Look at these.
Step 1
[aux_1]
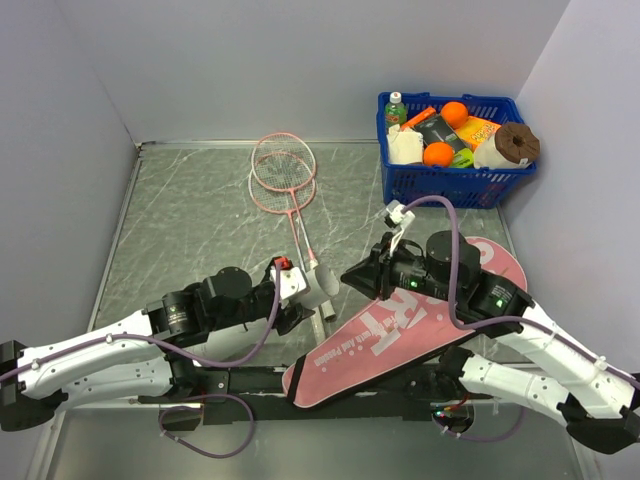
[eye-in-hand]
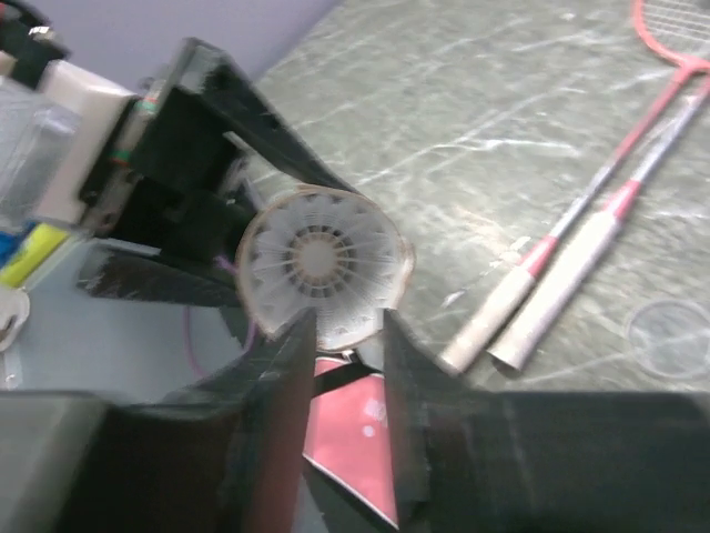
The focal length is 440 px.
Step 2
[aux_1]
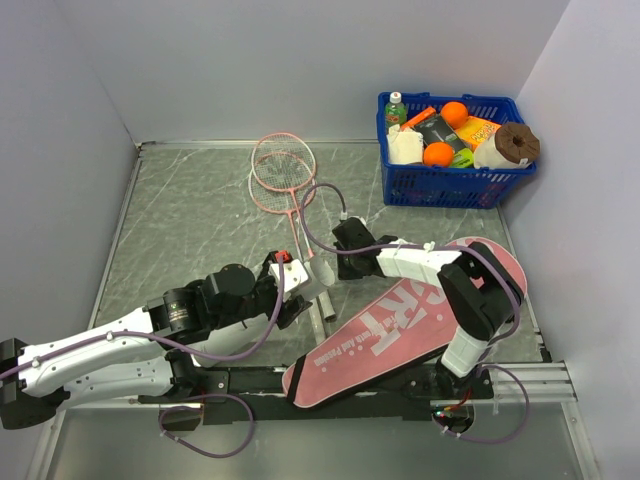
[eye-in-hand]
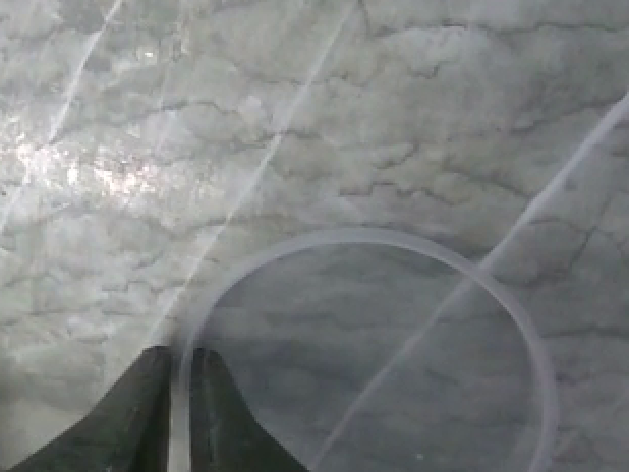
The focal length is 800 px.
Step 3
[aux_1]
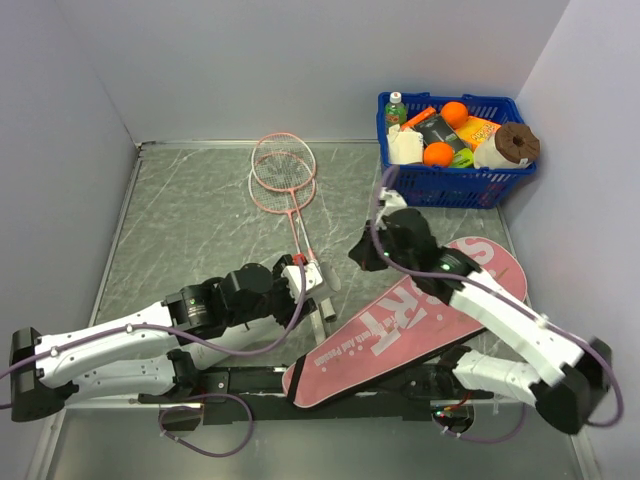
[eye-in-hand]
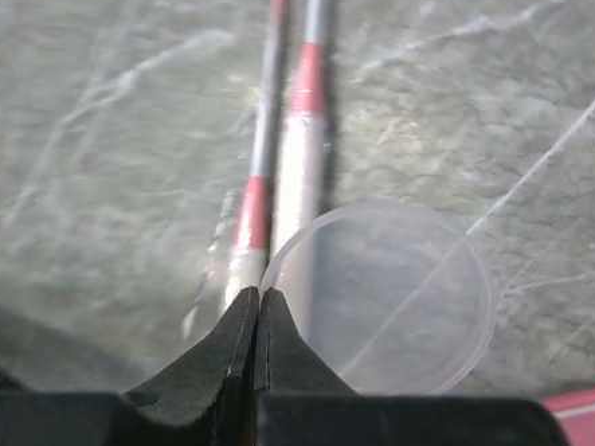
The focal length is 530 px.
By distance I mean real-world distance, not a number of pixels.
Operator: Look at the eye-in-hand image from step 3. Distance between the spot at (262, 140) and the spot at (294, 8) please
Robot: 0.087 m
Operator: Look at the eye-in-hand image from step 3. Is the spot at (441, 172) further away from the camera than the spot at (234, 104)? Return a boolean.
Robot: false
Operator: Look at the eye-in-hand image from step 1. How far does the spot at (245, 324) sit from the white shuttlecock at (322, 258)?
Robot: 0.392 m
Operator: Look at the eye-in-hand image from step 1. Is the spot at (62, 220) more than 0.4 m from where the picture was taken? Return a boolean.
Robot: false
